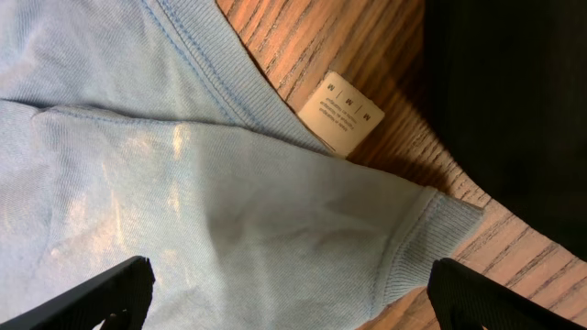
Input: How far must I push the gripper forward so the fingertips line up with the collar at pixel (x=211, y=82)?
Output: 4.8 centimeters.
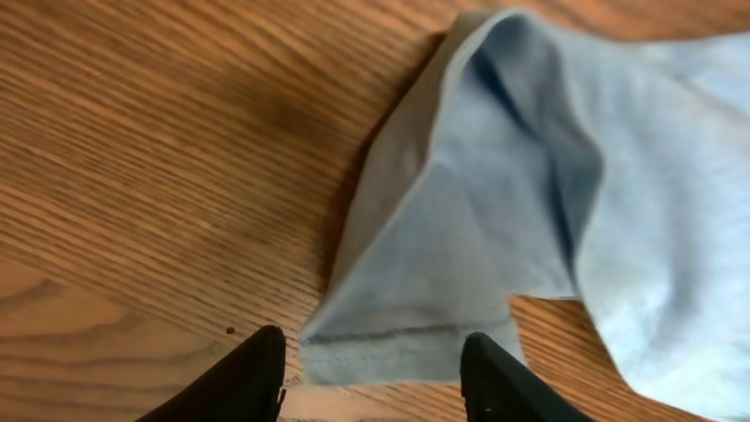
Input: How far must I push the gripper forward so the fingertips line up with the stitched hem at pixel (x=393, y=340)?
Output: 1.4 centimeters.
